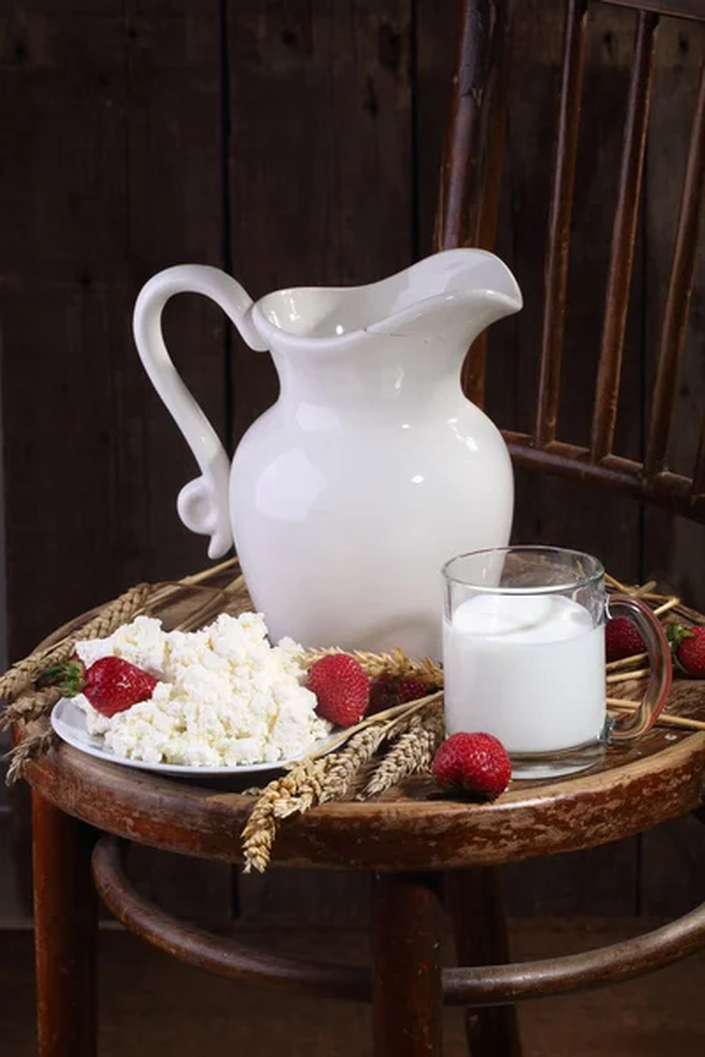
Across, is the glass mug seen at (540,656) bigger than 5 centimeters?
yep
Across, is the white ceramic pitcher seen at (349,448) bigger than 10 centimeters?
yep
Across, is the pitcher handle seen at (178,399) bigger than 4 centimeters?
yep
